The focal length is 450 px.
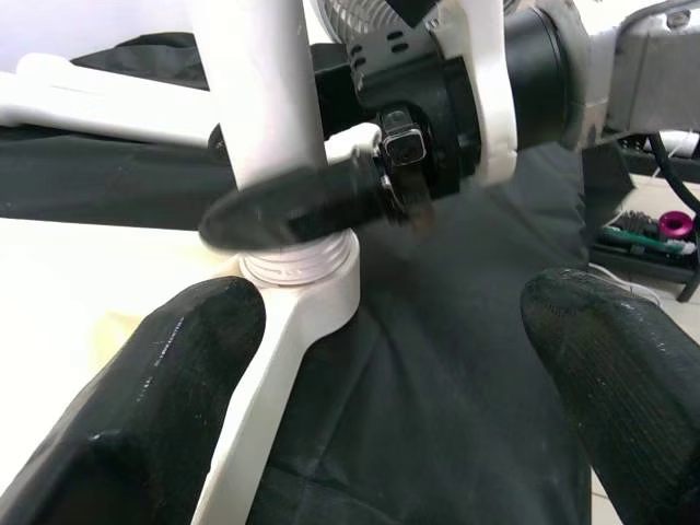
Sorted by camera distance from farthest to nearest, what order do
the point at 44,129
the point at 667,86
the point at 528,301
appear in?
the point at 44,129
the point at 667,86
the point at 528,301

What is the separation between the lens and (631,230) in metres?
1.067

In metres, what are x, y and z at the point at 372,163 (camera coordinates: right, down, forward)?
(0.006, -0.032, 0.147)

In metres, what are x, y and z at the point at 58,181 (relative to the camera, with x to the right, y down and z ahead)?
(-0.203, -0.055, 0.305)

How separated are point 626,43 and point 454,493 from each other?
0.158 meters

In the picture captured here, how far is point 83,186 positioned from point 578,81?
0.298m

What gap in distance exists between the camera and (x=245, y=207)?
5.93 inches

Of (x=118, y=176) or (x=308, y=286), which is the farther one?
(x=118, y=176)

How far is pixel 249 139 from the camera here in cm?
15.7

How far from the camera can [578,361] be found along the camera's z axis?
0.258 feet

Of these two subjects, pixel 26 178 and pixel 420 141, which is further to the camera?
pixel 26 178

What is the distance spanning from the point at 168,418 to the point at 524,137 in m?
0.143

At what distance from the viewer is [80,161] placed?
0.324 m

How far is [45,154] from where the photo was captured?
0.336m

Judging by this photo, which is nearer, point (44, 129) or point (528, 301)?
point (528, 301)

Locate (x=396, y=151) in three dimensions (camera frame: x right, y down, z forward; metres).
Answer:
(0.014, -0.035, 0.141)

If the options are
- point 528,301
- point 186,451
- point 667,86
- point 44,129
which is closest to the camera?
point 186,451

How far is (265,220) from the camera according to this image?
0.492 feet

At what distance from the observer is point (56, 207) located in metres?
0.283

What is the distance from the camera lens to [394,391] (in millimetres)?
186

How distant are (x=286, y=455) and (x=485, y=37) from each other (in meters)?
0.157

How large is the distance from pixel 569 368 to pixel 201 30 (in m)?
0.143

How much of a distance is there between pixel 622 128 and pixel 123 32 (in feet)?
2.144
